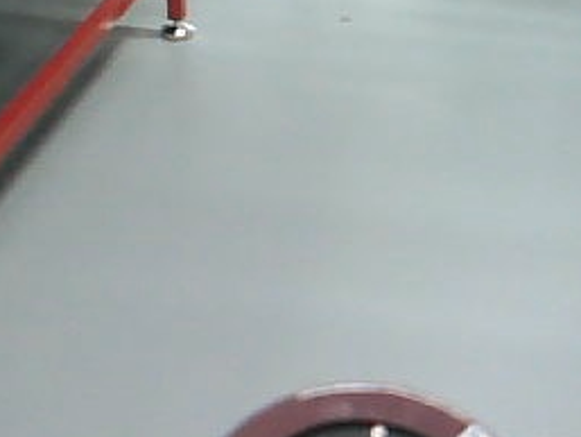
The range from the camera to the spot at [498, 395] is 1.66 metres.
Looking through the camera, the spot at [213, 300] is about 1.89 metres away.
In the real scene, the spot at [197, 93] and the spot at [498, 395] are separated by 1.11 metres, point to point.
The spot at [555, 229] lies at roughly 2.00 metres from the camera.
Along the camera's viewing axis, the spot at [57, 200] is 2.15 metres out.
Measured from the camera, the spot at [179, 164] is 2.25 metres away.
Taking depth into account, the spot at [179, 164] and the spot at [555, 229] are 0.75 metres apart.
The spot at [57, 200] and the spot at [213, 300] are 0.44 metres apart.
